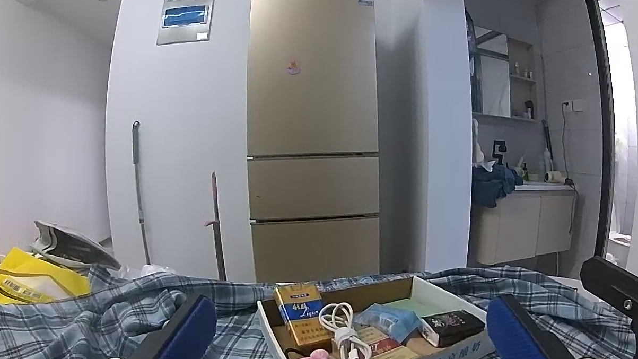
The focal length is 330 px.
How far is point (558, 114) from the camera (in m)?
1.93
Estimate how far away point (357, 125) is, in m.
1.27
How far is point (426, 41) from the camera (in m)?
1.36
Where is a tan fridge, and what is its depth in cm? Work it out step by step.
Pixel: (313, 148)
Edge pixels: (248, 127), (376, 123)
Span in pixels = sqrt((376 - 248)^2 + (127 - 123)^2) = 128 px
Actual span: about 50.8 cm
Distance from the camera = focal length * actual span / span in pixels = 330 * 50.8 / 128 = 131.0 cm
